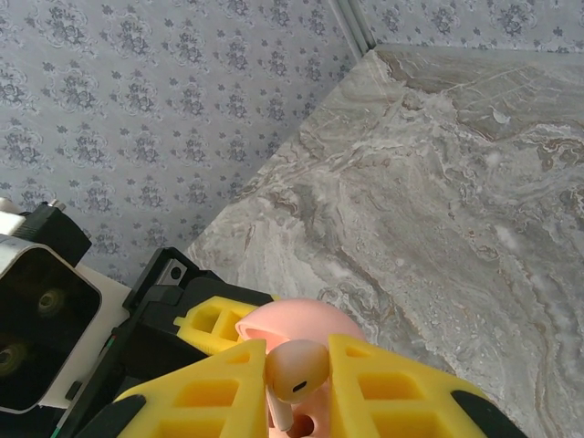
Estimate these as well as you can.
Query: What's the distance from my viewpoint to the pink earbud at [294, 370]? A rough figure will do. Reply in plain English.
Result: Approximately 0.08 meters.
Query: Is the marble table at [456, 201] at a shallower depth than pixel [304, 386]?
Result: No.
Query: How far is pixel [415, 237] from where the picture was taken? A rough figure will do. Reply in plain English.
Result: Roughly 0.43 meters.
Query: I'd like the distance from the camera to pixel [171, 254]. A rough figure will do. Reply in plain English.
Result: Depth: 0.18 meters.
Query: distance camera pixel [273, 154]
A rough figure will do. Reply in plain English.
Result: Pixel [273, 154] sits about 0.70 meters away.
